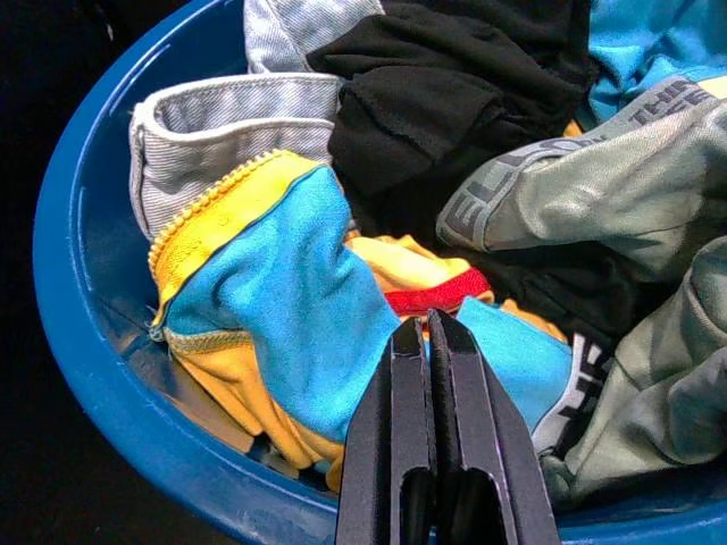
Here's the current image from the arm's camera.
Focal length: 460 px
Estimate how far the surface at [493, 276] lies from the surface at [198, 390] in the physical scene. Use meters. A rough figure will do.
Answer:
0.12 meters
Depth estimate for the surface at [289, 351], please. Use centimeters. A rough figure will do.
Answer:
The camera is 14 centimeters from the surface at [289, 351].
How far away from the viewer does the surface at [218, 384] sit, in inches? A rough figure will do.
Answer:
Looks like 6 inches.
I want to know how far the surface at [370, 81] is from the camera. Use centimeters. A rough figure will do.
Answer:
Roughly 17 centimeters.
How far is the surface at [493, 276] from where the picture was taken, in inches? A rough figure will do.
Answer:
The depth is 7 inches.
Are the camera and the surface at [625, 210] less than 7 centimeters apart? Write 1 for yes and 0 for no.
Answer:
0
